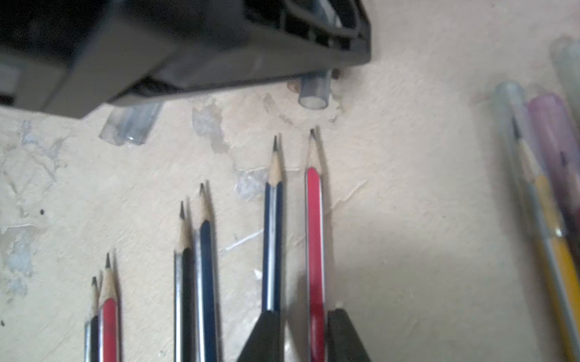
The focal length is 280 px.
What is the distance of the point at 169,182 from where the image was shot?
0.438 feet

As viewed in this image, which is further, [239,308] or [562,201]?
[239,308]

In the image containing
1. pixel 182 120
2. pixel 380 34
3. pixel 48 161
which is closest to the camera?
pixel 380 34

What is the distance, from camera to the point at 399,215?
0.102 meters

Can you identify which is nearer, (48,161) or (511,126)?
(511,126)

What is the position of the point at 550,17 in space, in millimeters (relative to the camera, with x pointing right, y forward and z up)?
(93, 94, 55)

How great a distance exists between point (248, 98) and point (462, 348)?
119 mm

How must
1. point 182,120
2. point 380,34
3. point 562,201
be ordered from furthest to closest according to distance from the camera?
point 182,120 > point 380,34 > point 562,201

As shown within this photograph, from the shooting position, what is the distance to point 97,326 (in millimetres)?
129

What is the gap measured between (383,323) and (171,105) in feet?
0.418

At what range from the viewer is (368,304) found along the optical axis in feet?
0.333

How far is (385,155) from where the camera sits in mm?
106

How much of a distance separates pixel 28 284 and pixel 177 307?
94 mm

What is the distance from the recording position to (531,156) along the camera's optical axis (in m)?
0.087

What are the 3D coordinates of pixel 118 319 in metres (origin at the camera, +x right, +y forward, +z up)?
(-0.077, 0.133, -0.058)

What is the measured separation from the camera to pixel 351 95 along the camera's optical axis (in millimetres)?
112

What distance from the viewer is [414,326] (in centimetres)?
9.6

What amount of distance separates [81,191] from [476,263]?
178mm

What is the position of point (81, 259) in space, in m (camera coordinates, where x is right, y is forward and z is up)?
(-0.101, 0.143, -0.035)

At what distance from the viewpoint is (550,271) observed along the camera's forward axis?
0.083 meters

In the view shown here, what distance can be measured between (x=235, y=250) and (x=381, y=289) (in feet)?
0.194

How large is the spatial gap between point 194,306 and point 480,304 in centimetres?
10.5

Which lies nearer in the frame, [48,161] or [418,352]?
[418,352]
